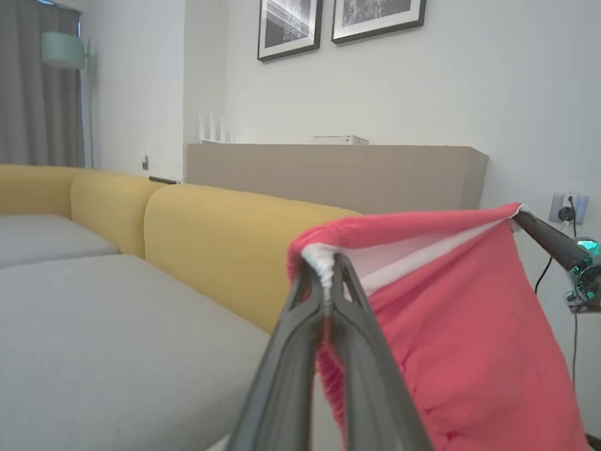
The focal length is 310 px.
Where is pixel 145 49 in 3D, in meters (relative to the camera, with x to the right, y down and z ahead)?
(-1.004, -1.147, 2.073)

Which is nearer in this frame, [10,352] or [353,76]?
[10,352]

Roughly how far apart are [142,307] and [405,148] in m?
0.907

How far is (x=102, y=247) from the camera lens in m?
1.561

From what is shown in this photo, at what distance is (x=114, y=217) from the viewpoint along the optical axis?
1.744m

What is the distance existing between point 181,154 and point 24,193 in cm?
126.2

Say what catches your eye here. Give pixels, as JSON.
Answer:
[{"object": "red garment", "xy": [461, 326]}]

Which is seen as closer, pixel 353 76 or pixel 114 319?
pixel 114 319

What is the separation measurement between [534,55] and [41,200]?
2.911 metres

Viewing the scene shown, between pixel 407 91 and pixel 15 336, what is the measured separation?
1.424 m

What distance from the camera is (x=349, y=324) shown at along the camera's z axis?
0.244 ft

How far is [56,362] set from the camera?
2.036 ft

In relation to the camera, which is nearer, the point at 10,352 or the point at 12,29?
the point at 10,352

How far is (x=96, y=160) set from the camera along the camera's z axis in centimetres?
289.2

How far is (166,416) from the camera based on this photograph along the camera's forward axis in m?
0.531

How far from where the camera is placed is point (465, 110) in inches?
41.50

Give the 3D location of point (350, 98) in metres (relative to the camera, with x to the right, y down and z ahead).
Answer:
(0.227, -0.569, 1.371)

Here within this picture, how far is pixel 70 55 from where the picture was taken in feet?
8.333
